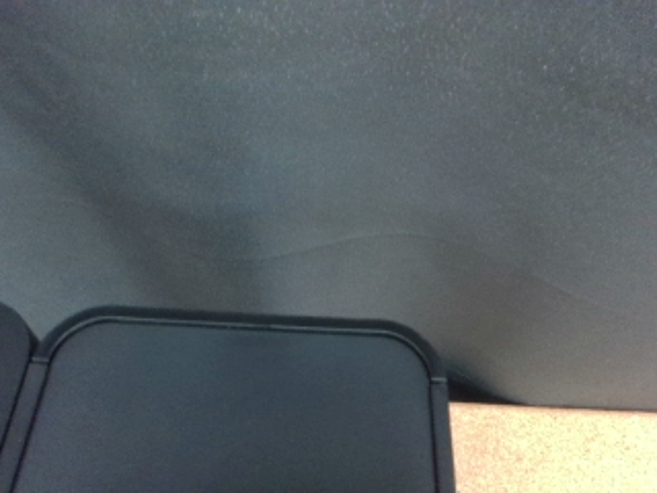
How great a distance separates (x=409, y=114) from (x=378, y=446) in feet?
0.47

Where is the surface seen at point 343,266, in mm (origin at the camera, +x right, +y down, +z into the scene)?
(3, 12, 369)

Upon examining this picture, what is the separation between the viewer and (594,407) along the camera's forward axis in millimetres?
506

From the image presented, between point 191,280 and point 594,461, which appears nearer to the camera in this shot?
point 191,280

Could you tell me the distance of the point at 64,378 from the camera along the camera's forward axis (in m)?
0.18

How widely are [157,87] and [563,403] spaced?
0.40 m

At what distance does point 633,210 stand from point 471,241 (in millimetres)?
88

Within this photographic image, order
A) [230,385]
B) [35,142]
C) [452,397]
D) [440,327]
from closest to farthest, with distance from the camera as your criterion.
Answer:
[230,385], [35,142], [440,327], [452,397]

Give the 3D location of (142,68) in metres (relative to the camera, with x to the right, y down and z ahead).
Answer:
(-0.072, -0.065, 0.232)

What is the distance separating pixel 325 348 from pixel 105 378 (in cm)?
6.3

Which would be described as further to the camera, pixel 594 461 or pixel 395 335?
pixel 594 461

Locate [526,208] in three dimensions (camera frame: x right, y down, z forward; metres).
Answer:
(0.091, -0.018, 0.304)

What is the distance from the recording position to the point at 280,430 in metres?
0.17

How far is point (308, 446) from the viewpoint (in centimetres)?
17.2

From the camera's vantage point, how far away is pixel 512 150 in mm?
274

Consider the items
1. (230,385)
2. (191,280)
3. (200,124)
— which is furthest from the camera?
(191,280)

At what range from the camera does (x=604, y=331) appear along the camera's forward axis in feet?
1.24

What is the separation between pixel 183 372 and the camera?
181 millimetres

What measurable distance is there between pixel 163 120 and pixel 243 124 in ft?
0.10

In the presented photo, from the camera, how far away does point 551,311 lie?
375 mm

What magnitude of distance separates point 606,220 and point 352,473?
185 mm

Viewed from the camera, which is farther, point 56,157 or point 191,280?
point 191,280

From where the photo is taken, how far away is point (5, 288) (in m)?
0.43
